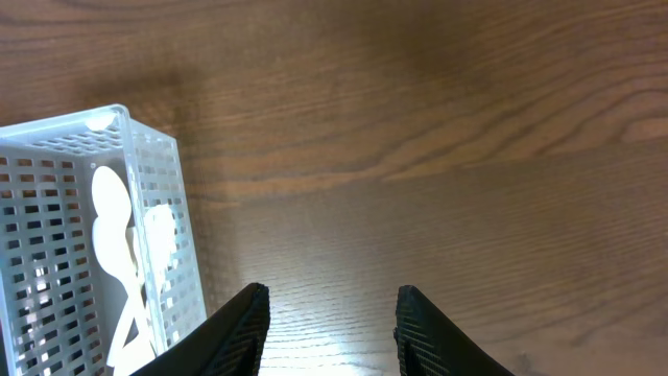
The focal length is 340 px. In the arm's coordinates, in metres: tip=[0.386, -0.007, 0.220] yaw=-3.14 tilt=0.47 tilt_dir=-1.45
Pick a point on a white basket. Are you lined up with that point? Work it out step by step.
White basket: at (64, 302)
Where the gripper would land: (345, 232)
Offset right in the image ≈ -0.249 m
Offset up in the image ≈ -0.062 m
Image right, in the arm's axes = (cos(yaw), sin(yaw)) = (cos(-3.14), sin(-3.14)) = (-1.000, -0.002)
Image up, in the arm's axes = (-sin(yaw), cos(yaw)) = (0.002, -1.000)
Move = offset right × image right + offset up × image up = -0.249 × (-1.000, -0.002) + (-0.062) × (0.002, -1.000) = (0.249, 0.062) m
New position = tip + move = (0.386, -0.007) + (0.249, 0.062) = (0.635, 0.055) m
Distance to move = √(0.249² + 0.062²) = 0.257 m
Lined up (within 0.02 m)? 0.257 ≥ 0.02, so no
